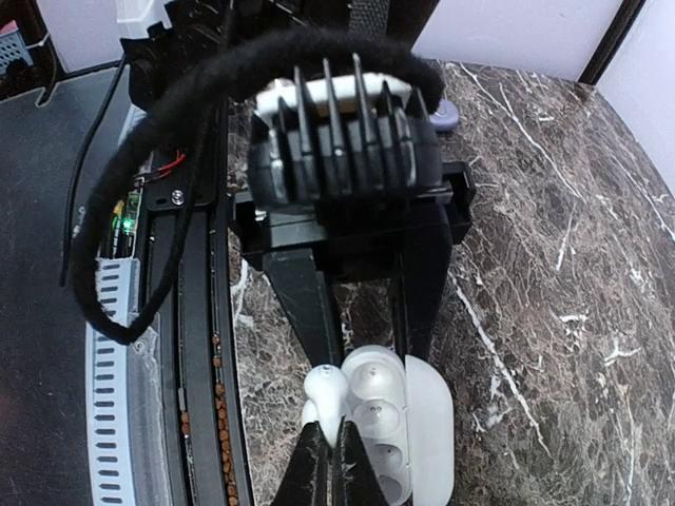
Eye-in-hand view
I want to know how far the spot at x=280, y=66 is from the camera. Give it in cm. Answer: about 5.5 cm
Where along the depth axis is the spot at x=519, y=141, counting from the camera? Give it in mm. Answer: about 414 mm
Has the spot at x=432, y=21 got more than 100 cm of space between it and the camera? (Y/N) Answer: N
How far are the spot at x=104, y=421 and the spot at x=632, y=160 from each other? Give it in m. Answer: about 0.774 m
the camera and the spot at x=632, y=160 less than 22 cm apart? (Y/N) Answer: N
